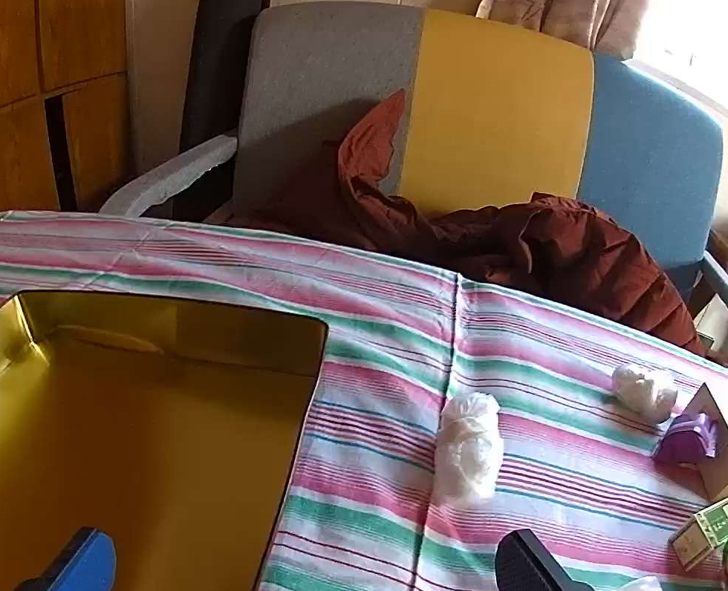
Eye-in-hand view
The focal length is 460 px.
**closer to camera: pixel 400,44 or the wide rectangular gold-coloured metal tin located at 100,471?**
Should be the wide rectangular gold-coloured metal tin located at 100,471.

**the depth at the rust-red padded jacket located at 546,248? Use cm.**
Roughly 62.7cm.

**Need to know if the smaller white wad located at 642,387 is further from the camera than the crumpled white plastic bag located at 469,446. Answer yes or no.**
Yes.

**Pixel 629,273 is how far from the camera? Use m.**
Around 0.590m.

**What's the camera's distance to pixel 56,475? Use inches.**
8.6in, roughly.

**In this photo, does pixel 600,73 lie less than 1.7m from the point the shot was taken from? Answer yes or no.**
Yes.

